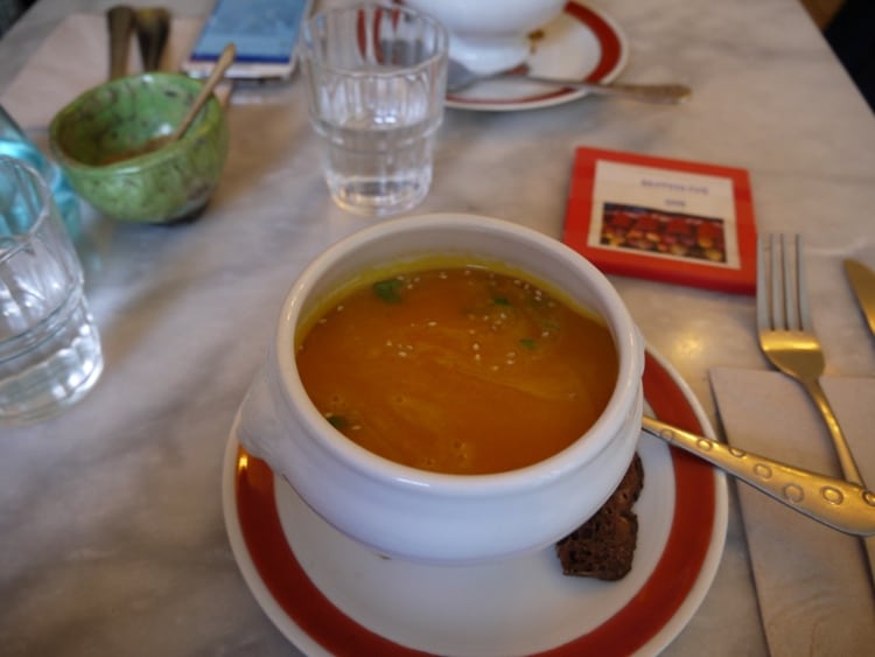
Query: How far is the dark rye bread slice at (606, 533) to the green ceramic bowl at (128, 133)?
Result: around 0.326 metres
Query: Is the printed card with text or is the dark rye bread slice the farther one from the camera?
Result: the printed card with text
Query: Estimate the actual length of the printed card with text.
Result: around 0.101 metres
